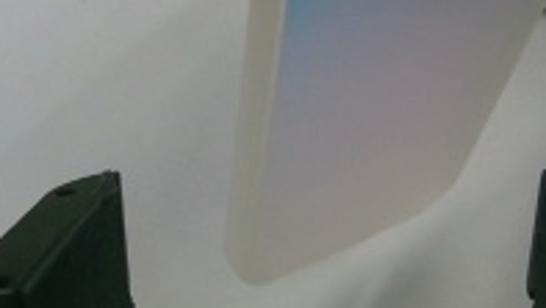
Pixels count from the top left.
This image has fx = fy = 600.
Input: I'm wondering how far the surface at <12, 151> is from the surface at <419, 276>.
Output: 164 mm
Input: How far does the surface at <148, 251> lie from the point of view of this shot?
Output: 211 mm
Input: The surface at <483, 276> nearer to the lens than the surface at <12, 151>?
Output: yes
Input: The surface at <419, 276> and the surface at <15, 92>: which of them is farther from the lens?
Output: the surface at <15, 92>
Input: how far apart the surface at <411, 245> and the surface at <15, 92>
Output: 179 mm
Input: Estimate the camera's range to the surface at <411, 245>.
Output: 208 mm
Input: distance from camera to the surface at <90, 276>?
Output: 85 mm
